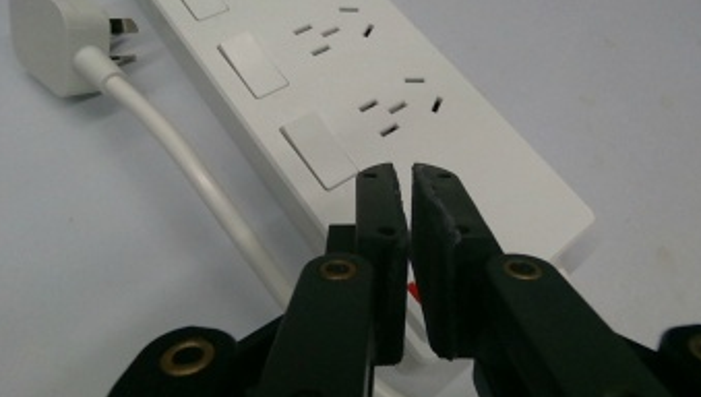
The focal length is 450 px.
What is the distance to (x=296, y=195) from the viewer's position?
14.9cm

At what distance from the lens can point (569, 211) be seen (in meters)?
0.153

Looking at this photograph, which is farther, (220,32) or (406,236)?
(220,32)

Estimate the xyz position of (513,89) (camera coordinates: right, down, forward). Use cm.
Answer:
(7.7, -5.1, 20.8)

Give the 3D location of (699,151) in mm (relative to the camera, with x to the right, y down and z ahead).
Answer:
(169, -22, 207)

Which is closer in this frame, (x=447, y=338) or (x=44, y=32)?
(x=447, y=338)

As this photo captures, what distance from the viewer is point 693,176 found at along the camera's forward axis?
0.654 feet

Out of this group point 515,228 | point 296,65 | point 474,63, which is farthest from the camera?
point 474,63

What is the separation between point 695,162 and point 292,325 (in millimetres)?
225

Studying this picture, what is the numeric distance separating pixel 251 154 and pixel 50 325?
0.085 meters

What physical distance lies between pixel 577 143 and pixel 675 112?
65 mm

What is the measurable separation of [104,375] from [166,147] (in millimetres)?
73

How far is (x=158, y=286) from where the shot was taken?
0.510 ft

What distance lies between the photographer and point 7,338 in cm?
14.4

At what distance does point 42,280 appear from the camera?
0.501ft

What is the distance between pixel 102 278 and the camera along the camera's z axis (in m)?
0.155

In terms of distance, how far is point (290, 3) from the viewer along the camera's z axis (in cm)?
18.6

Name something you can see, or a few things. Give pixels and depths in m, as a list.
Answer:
- plug [48, 17]: 0.161 m
- power strip [369, 106]: 0.166 m
